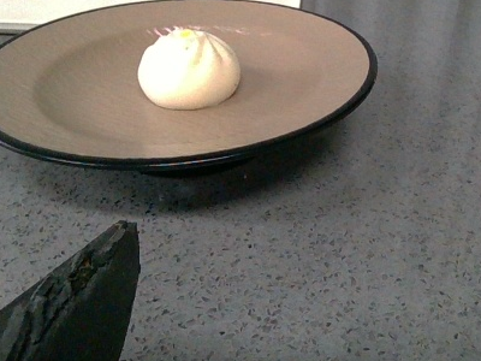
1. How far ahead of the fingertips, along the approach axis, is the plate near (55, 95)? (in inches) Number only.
6.4
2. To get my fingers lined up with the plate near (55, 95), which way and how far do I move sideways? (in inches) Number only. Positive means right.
-5.3
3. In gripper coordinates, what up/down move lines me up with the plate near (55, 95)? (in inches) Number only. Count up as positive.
-1.9
